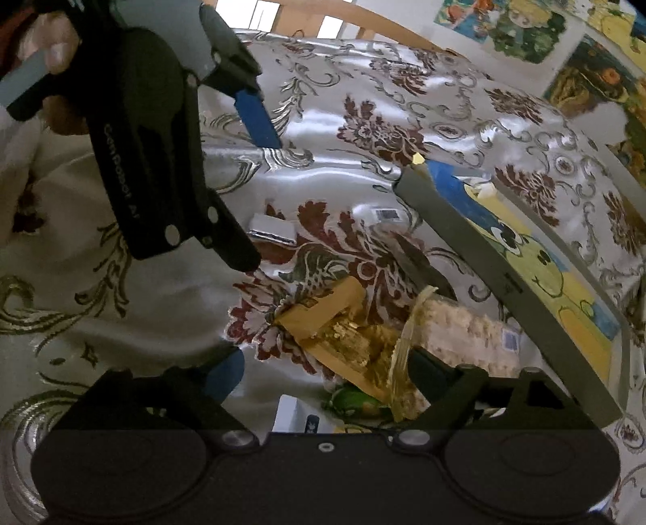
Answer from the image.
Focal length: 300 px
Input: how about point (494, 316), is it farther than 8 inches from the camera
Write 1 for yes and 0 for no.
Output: 1
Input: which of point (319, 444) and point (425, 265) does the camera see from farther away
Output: point (425, 265)
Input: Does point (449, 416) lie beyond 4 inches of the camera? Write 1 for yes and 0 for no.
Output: 0
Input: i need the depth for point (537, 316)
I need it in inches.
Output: 8.8 inches
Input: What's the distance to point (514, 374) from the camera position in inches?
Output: 7.1 inches
